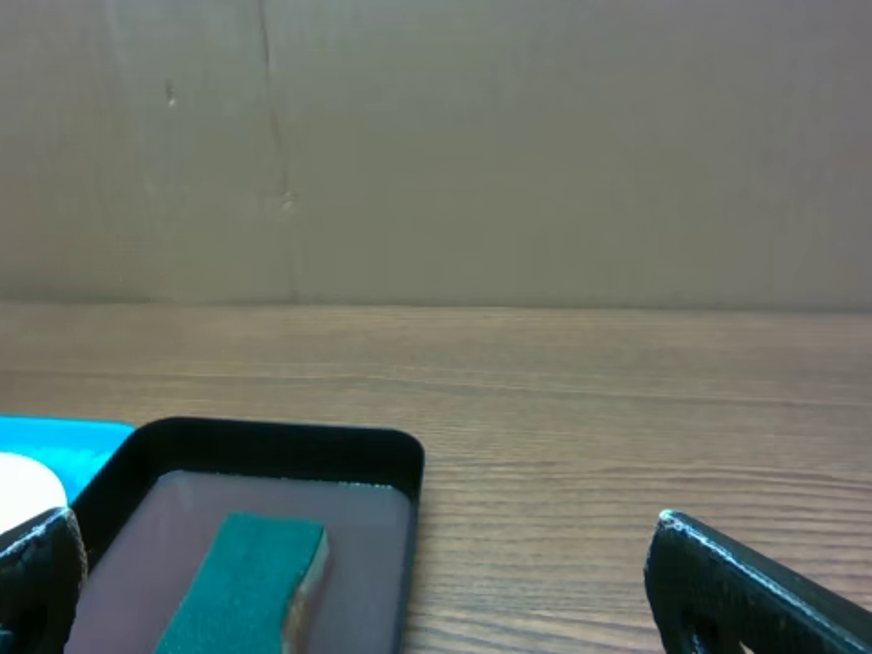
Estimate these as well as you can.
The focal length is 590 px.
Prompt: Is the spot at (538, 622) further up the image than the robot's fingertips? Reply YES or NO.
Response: NO

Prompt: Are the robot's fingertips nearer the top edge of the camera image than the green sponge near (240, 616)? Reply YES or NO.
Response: YES

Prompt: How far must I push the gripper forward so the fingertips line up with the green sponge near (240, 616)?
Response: roughly 4.2 in

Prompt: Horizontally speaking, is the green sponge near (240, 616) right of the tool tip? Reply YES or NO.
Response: NO

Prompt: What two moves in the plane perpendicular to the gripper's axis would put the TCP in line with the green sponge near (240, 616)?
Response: 2.1 in left; 6.0 in down

